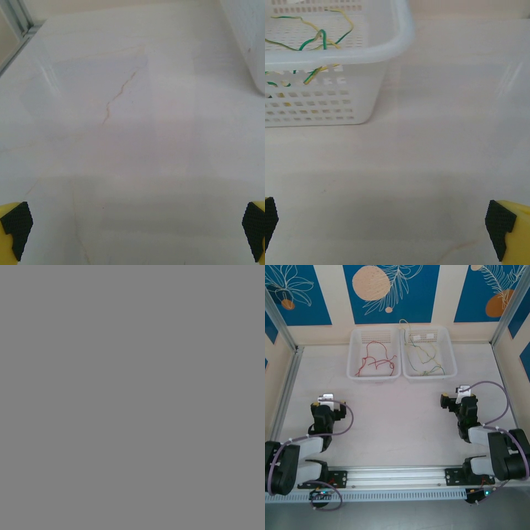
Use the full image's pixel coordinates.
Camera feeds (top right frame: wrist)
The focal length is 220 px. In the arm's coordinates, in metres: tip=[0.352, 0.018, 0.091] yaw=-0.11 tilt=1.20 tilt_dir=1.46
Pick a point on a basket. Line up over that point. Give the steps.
Basket: at (385, 52)
Where the gripper would land: (381, 254)
Error right in the image: about 0.002 m
Error up in the image: about 0.089 m
Image right, in the arm's axes = (cos(yaw), sin(yaw)) = (cos(-0.11), sin(-0.11)) = (0.994, -0.110)
Image up, in the arm's axes = (-sin(yaw), cos(yaw)) = (0.110, 0.994)
Move = error right * image right + error up * image up = 0.002 * (0.994, -0.110) + 0.089 * (0.110, 0.994) = (0.012, 0.088) m
Goal = tip + move = (0.352, 0.018) + (0.012, 0.088) = (0.364, 0.106) m
Length of the move = sqrt(0.012^2 + 0.088^2) = 0.089 m
Lined up already (within 0.02 m)? 0.089 >= 0.02, so no
